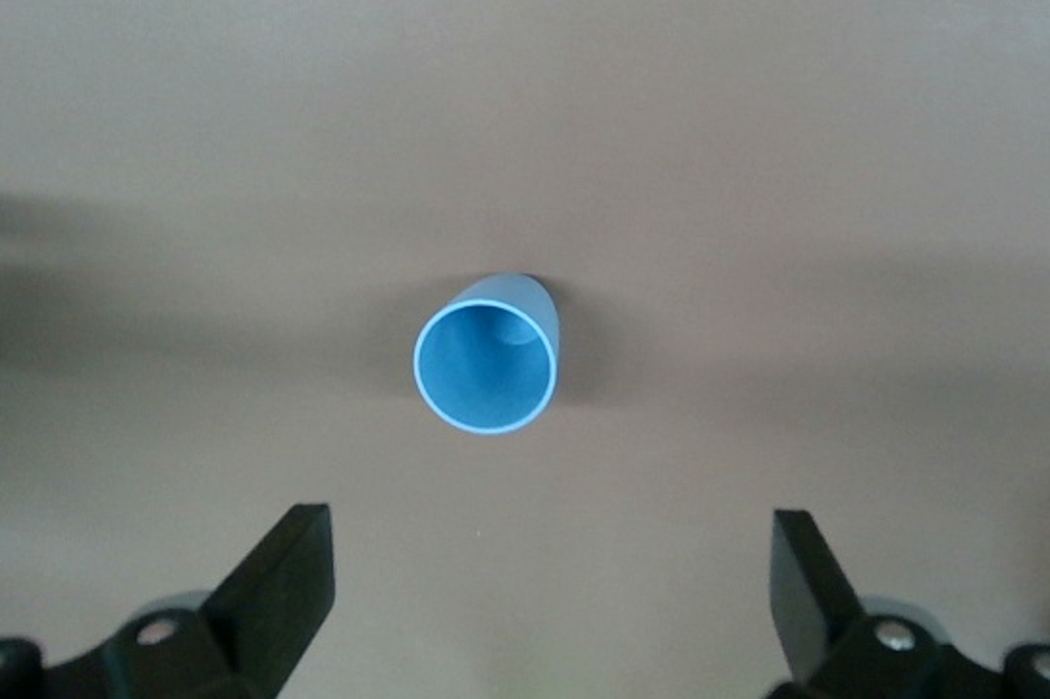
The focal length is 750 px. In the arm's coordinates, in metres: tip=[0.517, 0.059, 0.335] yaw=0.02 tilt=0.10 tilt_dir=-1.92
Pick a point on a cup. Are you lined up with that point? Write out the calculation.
Cup: at (490, 349)
Spot straight below the gripper: (604, 239)
Gap right in the picture ≈ -0.076 m
Gap up in the picture ≈ -0.069 m
Picture right, in the arm's axes = (cos(yaw), sin(yaw)) = (cos(0.02), sin(0.02)) = (1.000, 0.020)
Picture up, in the arm's axes = (-sin(yaw), cos(yaw)) = (-0.020, 1.000)
Move = gap right × picture right + gap up × picture up = -0.076 × (1.000, 0.020) + (-0.069) × (-0.020, 1.000) = (-0.075, -0.071) m
Target = tip + move = (0.517, 0.059) + (-0.075, -0.071) = (0.442, -0.012) m
Length of the move = √((-0.075)² + (-0.071)²) = 0.103 m
Lined up (within 0.02 m)? 0.103 ≥ 0.02, so no
